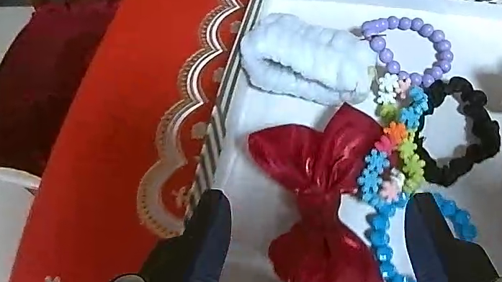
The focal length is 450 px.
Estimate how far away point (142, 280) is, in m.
0.077
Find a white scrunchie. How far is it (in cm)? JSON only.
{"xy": [287, 55], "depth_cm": 26.1}
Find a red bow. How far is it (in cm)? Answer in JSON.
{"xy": [319, 256], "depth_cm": 21.1}
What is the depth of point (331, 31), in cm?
28.0
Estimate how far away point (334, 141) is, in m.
0.245
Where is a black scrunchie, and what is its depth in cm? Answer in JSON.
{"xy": [487, 136], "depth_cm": 25.7}
